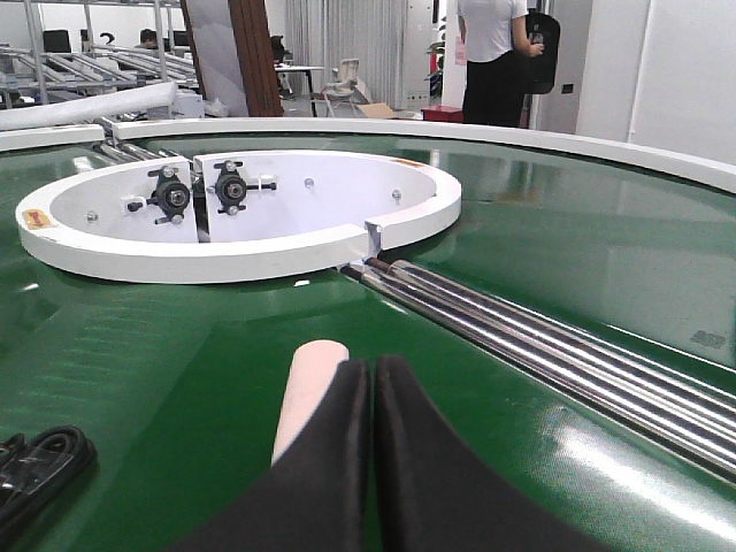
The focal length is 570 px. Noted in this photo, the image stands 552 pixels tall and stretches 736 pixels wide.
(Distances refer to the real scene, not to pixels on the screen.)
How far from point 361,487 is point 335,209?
1059 millimetres

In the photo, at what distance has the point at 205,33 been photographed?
83.74 inches

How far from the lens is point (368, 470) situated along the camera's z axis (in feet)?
0.302

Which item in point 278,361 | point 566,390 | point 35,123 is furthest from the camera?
point 35,123

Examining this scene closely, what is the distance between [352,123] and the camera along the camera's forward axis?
170.3 centimetres

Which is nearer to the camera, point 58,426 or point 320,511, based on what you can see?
point 320,511

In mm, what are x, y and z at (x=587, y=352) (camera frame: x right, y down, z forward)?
(187, 81, 495)

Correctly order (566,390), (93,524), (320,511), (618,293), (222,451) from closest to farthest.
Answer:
(320,511), (93,524), (222,451), (566,390), (618,293)

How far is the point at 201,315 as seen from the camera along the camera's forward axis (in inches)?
21.57

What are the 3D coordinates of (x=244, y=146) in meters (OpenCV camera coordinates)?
(-0.323, -0.287, 1.465)

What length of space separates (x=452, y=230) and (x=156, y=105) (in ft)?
4.557

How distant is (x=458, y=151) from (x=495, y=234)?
651mm

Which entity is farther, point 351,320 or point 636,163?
point 636,163

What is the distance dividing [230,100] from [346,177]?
3.987 feet

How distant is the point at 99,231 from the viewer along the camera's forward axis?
0.905 metres

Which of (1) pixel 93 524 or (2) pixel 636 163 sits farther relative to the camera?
(2) pixel 636 163

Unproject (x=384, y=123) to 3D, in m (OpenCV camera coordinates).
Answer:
(0.043, -0.393, 1.661)

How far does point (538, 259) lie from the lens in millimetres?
708

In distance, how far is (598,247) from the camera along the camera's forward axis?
0.743 metres

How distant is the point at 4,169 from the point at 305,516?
1.305 m

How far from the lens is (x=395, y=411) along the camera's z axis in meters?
0.098

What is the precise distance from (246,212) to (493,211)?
49.8 centimetres

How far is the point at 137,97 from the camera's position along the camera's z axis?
1842mm
